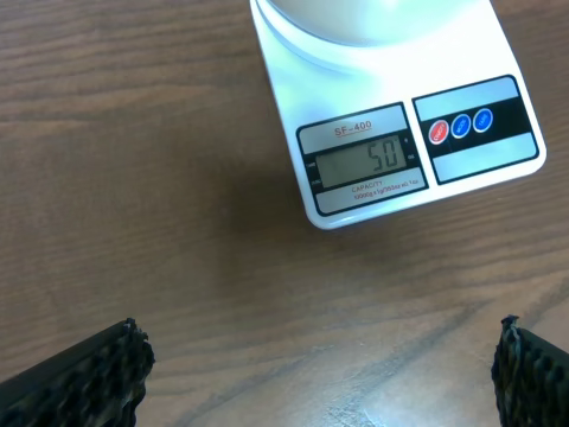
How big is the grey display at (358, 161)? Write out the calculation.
True size ≈ 5.1 cm
Edges: (320, 172), (402, 150)
Apparent size = √((402 - 320)² + (172 - 150)²) = 85 px
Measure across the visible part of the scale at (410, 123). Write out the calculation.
True size ≈ 14.9 cm
Edges: (281, 117), (512, 54)
Apparent size = √((512 - 281)² + (117 - 54)²) = 239 px
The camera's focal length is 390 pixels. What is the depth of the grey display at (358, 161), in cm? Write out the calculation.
Depth = focal length × true size / apparent size = 390 × 5.1 / 85 = 23.4 cm
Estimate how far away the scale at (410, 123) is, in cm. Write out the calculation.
Depth = focal length × true size / apparent size = 390 × 14.9 / 239 = 24.3 cm
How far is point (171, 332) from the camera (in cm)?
22.0
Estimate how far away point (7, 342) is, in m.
0.218
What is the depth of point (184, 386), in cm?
21.4
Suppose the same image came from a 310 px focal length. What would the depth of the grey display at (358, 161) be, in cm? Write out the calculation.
Depth = focal length × true size / apparent size = 310 × 5.1 / 85 = 18.6 cm
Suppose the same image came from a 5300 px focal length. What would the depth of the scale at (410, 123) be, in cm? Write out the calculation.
Depth = focal length × true size / apparent size = 5300 × 14.9 / 239 = 330.4 cm
